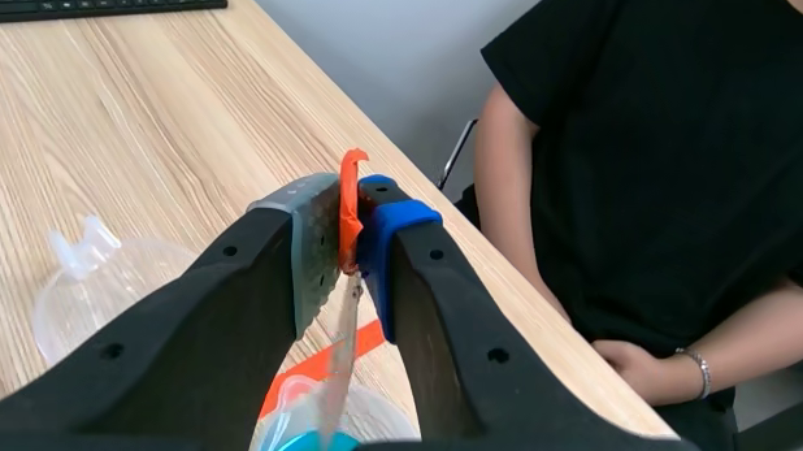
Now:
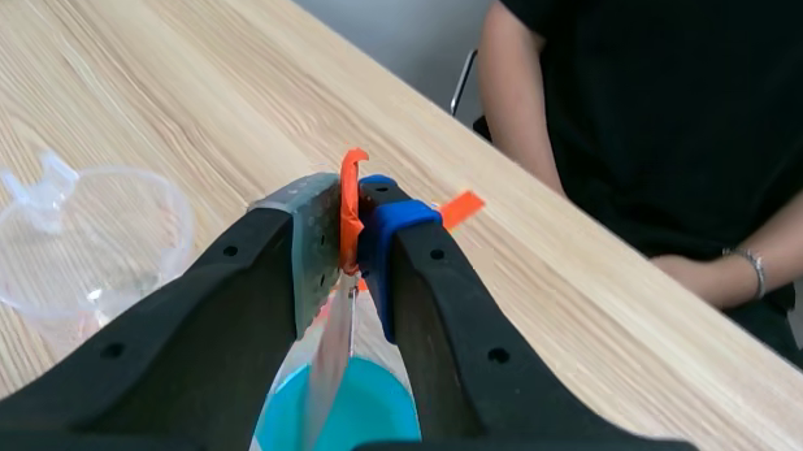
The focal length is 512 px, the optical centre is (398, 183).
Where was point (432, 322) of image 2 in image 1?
on the gripper
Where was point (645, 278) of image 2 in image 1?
[600, 377]
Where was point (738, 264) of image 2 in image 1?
[687, 364]
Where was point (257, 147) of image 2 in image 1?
hidden
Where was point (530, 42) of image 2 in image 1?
[524, 128]
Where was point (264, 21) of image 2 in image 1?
[285, 80]
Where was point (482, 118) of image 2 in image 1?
[472, 188]
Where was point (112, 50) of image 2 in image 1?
[143, 94]
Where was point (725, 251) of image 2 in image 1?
[678, 350]
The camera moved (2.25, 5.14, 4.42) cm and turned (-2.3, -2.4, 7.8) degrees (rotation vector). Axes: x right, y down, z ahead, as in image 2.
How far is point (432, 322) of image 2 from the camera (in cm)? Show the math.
Match in image 1: it moves with the camera, so can't triangulate
Estimated depth: about 7.8 cm
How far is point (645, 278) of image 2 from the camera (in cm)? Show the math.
Match in image 1: (600, 377)
Lens distortion: small
With the camera's turn undone = (600, 377) rotated by (2.3, 2.4, -7.8) degrees = (646, 327)
Shift in y = 327 - 278 = 49 px
Pixels from centre = 327 - 183 = 144 px
Depth = (focal length * move down - pixels from centre * move ahead) / shift = (512 * 5.14 - 144 * 4.42) / 49 = (2631.68 - 636.48) / 49 = 1995.2 / 49 = 40.7 cm
